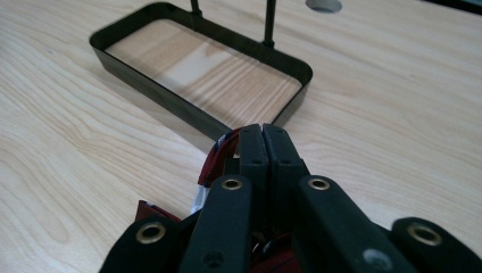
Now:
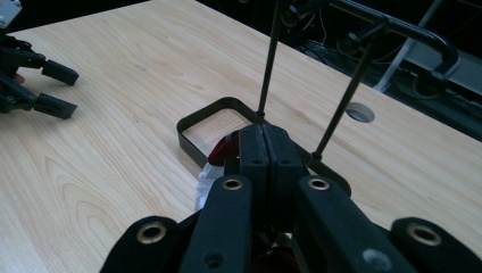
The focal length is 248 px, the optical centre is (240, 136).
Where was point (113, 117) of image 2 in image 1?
[18, 52]
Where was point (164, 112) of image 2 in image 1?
[84, 37]
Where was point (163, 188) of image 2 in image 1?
[83, 114]
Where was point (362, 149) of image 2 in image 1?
[328, 39]
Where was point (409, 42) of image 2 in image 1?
out of view
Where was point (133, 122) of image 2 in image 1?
[45, 53]
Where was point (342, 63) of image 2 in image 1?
out of view
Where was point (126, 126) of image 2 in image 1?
[36, 59]
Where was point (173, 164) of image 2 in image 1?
[96, 88]
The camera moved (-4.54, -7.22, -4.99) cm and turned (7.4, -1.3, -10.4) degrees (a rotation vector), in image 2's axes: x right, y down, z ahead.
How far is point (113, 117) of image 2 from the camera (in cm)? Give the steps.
Same point in image 1: (18, 52)
Lens distortion: small
With the camera's turn undone = (18, 52) rotated by (-7.4, 1.3, 10.4) degrees = (52, 52)
Parallax in y = 52 − 117 = -65 px
Pixels from centre = 52 − 136 = -84 px
Depth = (focal length × move down − pixels from centre × move ahead) ÷ parallax = (248 × (-7.22) − (-84) × (-4.99)) ÷ (-65) = (-1790.56 − 419.16) ÷ (-65) = -2209.72 ÷ (-65) = 34.0 cm
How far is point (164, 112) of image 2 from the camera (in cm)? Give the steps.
Same point in image 1: (84, 37)
Lens distortion: small
With the camera's turn undone = (84, 37) rotated by (-7.4, 1.3, 10.4) degrees = (115, 49)
Parallax in y = 49 − 112 = -63 px
Pixels from centre = 49 − 136 = -87 px
Depth = (focal length × move down − pixels from centre × move ahead) ÷ parallax = (248 × (-7.22) − (-87) × (-4.99)) ÷ (-63) = (-1790.56 − 434.13) ÷ (-63) = -2224.69 ÷ (-63) = 35.3 cm
